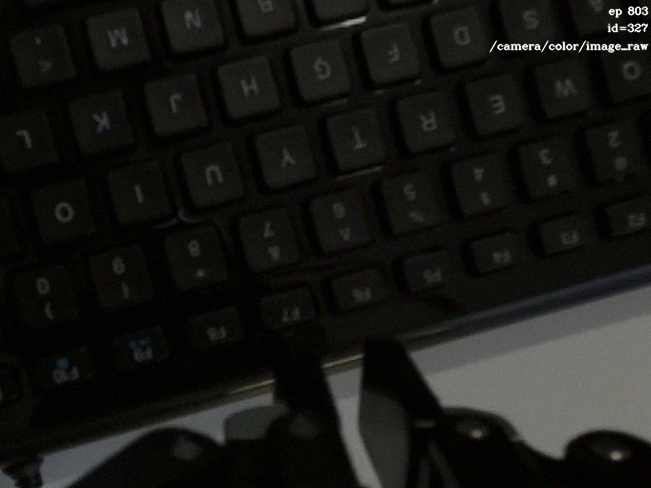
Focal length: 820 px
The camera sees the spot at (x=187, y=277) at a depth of 8 in.
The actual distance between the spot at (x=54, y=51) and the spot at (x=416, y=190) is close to 4 in.
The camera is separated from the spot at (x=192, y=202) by 8 in.
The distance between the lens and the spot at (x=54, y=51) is 8 in.
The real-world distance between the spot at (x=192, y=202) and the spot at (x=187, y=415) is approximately 2 in.
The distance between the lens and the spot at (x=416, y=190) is 9 in.
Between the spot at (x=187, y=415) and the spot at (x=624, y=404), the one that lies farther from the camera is the spot at (x=624, y=404).
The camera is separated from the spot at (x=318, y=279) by 8 in.
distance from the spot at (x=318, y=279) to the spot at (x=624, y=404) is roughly 4 in
